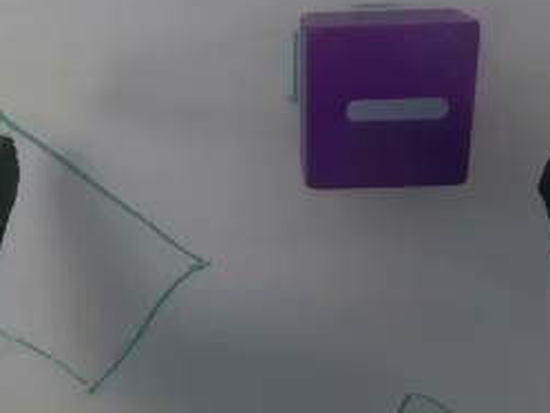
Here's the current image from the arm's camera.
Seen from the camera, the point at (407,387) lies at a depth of 17cm.
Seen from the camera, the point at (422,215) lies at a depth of 15cm.
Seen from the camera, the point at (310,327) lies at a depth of 16cm.
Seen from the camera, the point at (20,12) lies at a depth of 13cm.
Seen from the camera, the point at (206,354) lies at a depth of 16cm.
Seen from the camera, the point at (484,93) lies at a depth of 14cm.
